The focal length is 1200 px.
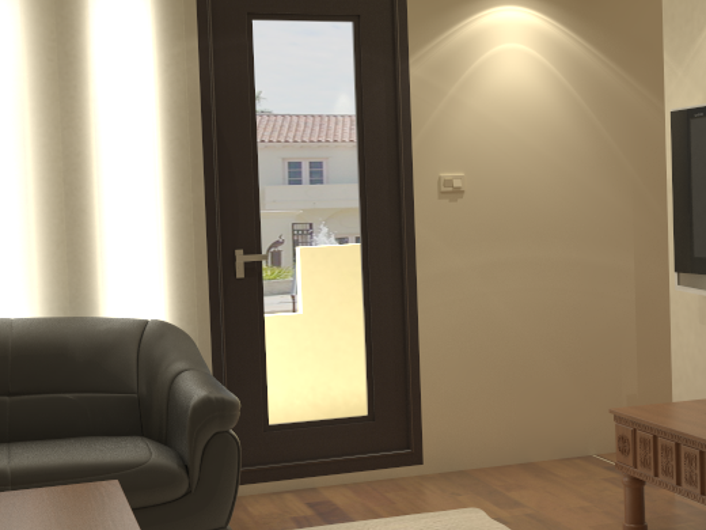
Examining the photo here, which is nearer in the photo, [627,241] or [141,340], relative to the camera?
[141,340]

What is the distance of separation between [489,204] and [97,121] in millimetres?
1916

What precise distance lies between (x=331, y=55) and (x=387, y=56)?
0.89 feet

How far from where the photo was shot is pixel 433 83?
19.2ft

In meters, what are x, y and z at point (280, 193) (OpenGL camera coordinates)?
(-0.34, 0.34, -5.72)

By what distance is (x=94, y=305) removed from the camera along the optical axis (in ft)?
17.8

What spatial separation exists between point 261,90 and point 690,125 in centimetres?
201

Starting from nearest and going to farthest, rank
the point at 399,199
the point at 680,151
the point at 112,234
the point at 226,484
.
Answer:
the point at 226,484 < the point at 680,151 < the point at 112,234 < the point at 399,199

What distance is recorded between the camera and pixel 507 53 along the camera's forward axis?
19.5ft

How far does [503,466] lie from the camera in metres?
6.00

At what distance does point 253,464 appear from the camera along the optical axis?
569 cm

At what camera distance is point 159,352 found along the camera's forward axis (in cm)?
516

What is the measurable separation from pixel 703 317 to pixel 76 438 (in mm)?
2605

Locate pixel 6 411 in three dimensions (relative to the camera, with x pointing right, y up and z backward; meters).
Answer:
(-1.38, -0.58, -4.91)

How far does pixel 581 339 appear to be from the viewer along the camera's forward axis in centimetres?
612

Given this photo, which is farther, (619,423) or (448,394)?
(448,394)

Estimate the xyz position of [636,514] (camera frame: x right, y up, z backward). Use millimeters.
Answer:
(1105, -973, -4643)

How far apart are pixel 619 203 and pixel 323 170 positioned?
157cm

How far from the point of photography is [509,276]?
19.7 feet

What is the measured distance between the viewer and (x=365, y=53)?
227 inches

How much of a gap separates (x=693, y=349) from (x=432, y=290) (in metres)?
1.36

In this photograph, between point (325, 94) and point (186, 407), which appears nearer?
point (186, 407)

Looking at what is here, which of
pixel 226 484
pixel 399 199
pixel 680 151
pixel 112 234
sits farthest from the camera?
pixel 399 199
